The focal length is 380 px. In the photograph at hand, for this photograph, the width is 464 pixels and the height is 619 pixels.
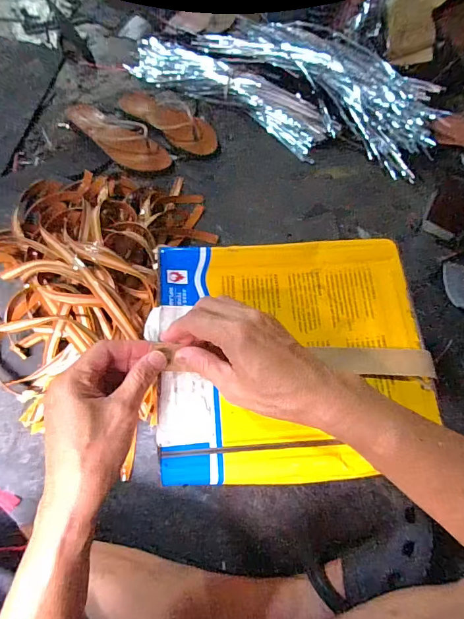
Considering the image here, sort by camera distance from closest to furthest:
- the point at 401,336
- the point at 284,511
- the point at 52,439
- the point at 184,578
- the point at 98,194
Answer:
the point at 52,439 → the point at 401,336 → the point at 184,578 → the point at 284,511 → the point at 98,194

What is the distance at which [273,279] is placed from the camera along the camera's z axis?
1.285ft

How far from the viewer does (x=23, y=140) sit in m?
0.765

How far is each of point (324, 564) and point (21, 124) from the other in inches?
36.87

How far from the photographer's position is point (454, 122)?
90.2cm

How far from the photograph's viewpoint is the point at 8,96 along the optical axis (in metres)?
0.785

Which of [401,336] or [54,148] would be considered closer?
[401,336]

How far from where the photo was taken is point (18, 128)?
2.523 ft

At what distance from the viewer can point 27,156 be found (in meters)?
0.755

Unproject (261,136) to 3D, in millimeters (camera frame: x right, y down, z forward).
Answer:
(64, -375, 816)

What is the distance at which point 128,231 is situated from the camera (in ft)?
1.918

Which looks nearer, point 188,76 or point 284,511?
point 284,511

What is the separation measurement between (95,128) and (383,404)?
2.505 feet

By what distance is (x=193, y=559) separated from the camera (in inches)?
19.11

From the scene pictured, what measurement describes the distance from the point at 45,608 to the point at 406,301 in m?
0.379

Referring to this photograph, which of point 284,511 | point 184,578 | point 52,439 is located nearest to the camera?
point 52,439

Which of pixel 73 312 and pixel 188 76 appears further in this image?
pixel 188 76

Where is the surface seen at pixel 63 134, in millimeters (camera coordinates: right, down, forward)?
(-350, -362, 781)

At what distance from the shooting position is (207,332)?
298mm

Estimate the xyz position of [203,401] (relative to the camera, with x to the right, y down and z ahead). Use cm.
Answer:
(-2.6, 8.3, 34.0)

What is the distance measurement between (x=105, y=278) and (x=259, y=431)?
332mm

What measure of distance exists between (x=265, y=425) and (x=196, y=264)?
17.2 centimetres

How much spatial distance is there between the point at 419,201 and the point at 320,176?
0.674 feet
